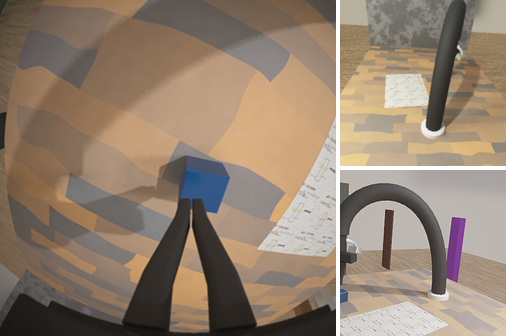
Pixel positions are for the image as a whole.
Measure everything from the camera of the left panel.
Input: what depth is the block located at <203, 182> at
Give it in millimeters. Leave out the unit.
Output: 139
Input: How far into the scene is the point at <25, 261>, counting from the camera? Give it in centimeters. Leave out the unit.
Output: 33.1
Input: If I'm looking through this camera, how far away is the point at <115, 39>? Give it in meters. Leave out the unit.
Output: 0.133
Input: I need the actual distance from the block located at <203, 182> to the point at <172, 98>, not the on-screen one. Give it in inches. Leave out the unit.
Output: 3.2
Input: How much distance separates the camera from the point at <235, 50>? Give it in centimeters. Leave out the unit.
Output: 12.7
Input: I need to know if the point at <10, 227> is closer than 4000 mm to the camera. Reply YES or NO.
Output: YES
